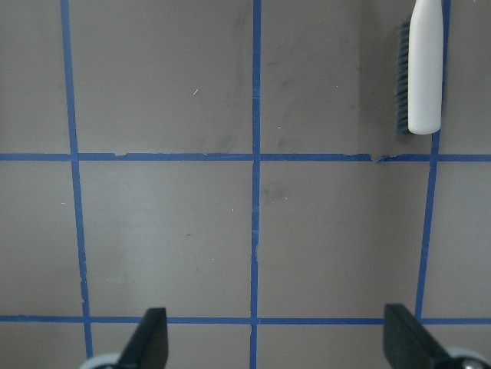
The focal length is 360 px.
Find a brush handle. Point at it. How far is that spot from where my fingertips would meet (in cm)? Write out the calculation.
Where the fingertips would meet: pixel (273, 314), depth ≈ 16.0 cm
Brush handle: pixel (425, 68), depth ≈ 39.4 cm
Ahead = object depth - fingertip depth = 39.4 - 16.0 = 23.4 cm
Right of the fingertips ≈ 18.6 cm
Down from the fingertips ≈ -18.8 cm
Straight-line distance = sqrt(ahead^2 + right^2 + down^2) = sqrt(23.4^2 + 18.6^2 + (-18.8)^2) = 35.3 cm
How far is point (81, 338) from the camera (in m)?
0.532
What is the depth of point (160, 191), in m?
0.488
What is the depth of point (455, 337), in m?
0.523
